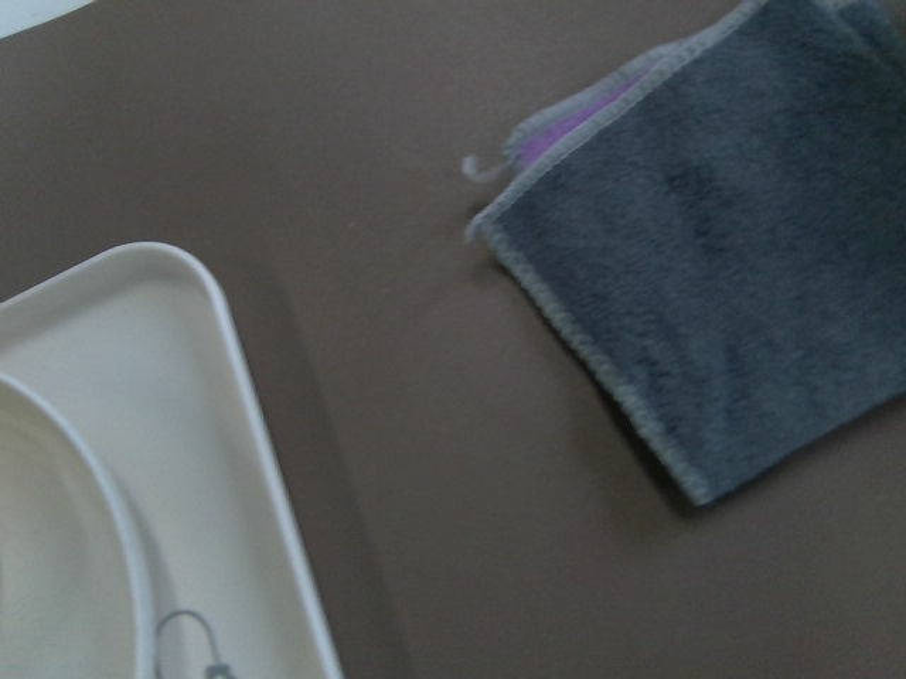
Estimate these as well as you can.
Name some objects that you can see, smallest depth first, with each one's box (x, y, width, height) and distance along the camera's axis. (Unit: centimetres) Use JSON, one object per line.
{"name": "gray cloth", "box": [473, 0, 433, 504], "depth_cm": 19.1}
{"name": "white bowl", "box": [0, 375, 154, 304], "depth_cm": 20.9}
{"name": "white tray", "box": [0, 243, 341, 436], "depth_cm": 23.0}

